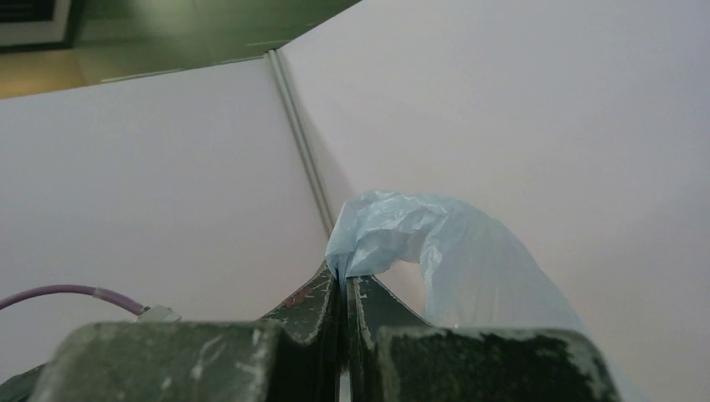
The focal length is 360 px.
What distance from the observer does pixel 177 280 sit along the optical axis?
799 mm

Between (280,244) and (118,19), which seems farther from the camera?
(118,19)

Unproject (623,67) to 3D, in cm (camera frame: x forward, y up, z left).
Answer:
(46.9, 17.8, -35.2)

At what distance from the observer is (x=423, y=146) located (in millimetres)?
745

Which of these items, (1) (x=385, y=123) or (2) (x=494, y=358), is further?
(1) (x=385, y=123)

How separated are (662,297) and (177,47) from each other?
3.111 meters

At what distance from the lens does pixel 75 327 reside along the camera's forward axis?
0.677 metres

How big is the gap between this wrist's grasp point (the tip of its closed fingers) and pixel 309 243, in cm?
89.9

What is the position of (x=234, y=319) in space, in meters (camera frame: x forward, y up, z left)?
(0.886, -0.285, 0.296)

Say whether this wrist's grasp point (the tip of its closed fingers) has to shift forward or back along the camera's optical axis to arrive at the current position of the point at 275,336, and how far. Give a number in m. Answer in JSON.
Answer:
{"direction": "back", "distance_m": 0.114}

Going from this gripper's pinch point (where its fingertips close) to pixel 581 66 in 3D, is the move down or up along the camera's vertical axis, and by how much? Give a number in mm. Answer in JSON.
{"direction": "up", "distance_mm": 212}

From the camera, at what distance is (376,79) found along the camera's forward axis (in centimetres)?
76.7

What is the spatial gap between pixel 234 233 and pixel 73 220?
1.050 ft

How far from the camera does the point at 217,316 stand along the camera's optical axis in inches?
33.74

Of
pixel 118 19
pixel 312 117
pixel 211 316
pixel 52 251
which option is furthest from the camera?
pixel 118 19

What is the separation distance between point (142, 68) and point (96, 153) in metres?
2.487

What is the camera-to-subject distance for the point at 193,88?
82.9 cm

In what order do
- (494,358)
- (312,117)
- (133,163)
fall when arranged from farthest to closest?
(312,117)
(133,163)
(494,358)

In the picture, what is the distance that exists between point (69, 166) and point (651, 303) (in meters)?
1.031

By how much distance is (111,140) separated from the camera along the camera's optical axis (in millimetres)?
721

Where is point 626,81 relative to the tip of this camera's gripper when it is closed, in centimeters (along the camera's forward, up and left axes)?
(32.3, 18.1, -36.2)

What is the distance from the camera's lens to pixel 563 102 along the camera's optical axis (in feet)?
1.754

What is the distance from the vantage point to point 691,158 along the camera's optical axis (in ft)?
1.499

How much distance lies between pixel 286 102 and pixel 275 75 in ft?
0.243

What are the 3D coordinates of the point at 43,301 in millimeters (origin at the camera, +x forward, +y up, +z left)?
(648, -177, 566)

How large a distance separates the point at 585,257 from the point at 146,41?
313.8cm

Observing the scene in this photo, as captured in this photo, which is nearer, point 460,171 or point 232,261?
point 460,171
